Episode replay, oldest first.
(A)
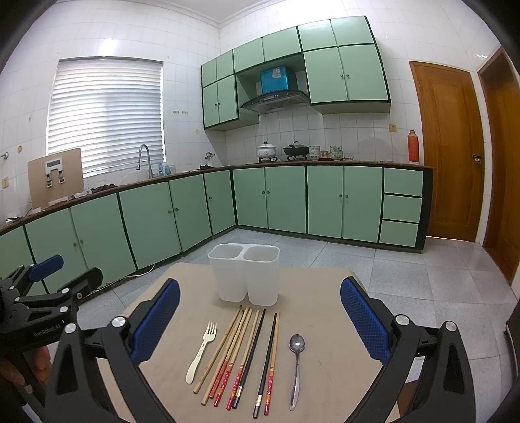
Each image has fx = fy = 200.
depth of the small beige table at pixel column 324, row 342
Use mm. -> 304 mm
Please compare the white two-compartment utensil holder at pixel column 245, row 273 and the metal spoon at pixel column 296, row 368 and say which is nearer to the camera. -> The metal spoon
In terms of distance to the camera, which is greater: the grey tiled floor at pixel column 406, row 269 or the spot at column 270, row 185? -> The spot at column 270, row 185
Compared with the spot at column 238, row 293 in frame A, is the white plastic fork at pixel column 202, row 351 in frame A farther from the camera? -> No
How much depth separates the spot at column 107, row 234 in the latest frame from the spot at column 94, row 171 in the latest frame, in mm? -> 207 mm
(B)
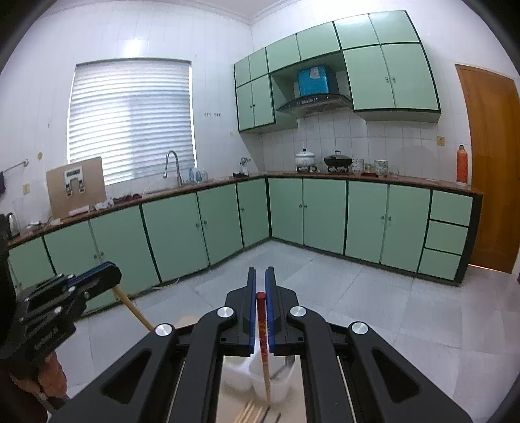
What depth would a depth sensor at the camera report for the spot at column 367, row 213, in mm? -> 1502 mm
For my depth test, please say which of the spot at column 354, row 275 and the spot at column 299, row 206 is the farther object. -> The spot at column 299, row 206
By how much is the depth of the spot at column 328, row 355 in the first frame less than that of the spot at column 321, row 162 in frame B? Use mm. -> 1989 mm
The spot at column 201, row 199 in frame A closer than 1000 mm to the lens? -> No
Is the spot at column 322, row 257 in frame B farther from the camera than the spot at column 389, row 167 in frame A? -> Yes
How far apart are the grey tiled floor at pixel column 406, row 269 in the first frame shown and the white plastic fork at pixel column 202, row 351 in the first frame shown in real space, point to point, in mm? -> 1580 mm
